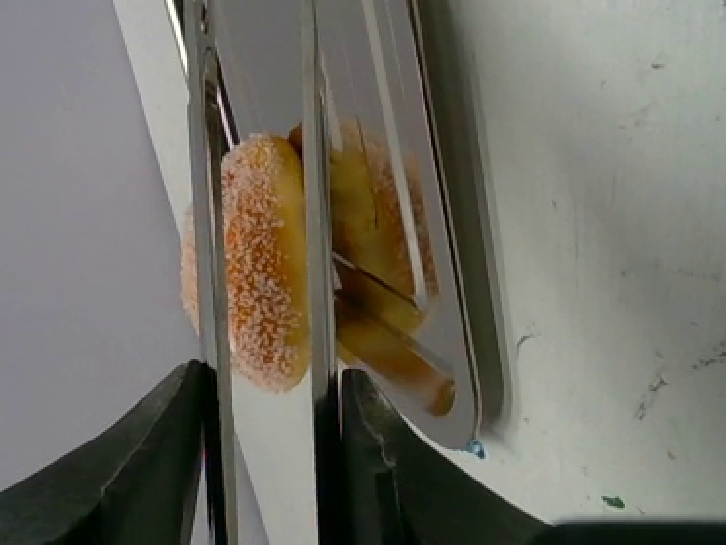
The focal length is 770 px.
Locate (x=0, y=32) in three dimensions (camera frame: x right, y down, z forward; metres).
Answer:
(-0.279, -0.185, 0.573)

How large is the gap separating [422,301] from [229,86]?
16.4 centimetres

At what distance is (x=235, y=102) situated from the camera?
1.166 ft

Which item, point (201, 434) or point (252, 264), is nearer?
point (201, 434)

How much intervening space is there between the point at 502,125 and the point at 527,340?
0.189 ft

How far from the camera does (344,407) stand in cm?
12.9

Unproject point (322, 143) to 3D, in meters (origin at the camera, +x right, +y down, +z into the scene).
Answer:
(-0.015, -0.046, 0.276)

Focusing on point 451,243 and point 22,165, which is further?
point 22,165

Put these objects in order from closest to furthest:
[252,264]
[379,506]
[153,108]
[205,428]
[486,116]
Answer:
[379,506]
[205,428]
[486,116]
[252,264]
[153,108]

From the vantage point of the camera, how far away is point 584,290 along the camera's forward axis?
0.174 m

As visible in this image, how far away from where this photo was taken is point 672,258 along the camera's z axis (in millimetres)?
147

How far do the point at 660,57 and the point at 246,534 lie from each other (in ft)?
2.712

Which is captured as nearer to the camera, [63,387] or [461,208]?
[461,208]

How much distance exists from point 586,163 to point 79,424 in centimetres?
66.4

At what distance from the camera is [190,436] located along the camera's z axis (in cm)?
13.2

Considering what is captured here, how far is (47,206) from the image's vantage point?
24.93 inches

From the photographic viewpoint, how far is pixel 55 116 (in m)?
0.613

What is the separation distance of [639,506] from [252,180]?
18.3 centimetres

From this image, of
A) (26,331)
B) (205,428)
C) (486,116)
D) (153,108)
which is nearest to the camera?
(205,428)

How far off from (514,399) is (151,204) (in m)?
0.520

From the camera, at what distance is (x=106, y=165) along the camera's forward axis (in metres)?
0.645

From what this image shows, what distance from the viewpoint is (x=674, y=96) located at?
134 millimetres

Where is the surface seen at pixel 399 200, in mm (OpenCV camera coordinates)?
(11, -22, 239)
